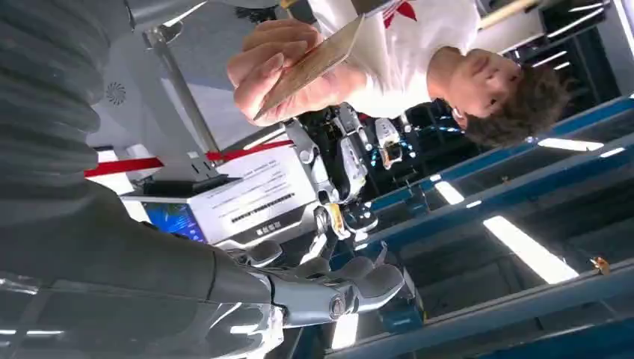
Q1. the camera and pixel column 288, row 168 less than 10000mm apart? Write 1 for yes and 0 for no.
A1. 1

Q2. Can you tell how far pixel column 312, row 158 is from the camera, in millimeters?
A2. Approximately 1868mm

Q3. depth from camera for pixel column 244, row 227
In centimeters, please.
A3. Approximately 665.8cm

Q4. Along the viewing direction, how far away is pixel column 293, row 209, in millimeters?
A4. Approximately 6496mm

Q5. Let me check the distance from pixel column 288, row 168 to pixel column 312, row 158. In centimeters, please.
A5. Approximately 469.4cm

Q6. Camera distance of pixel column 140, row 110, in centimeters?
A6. Approximately 136.2cm

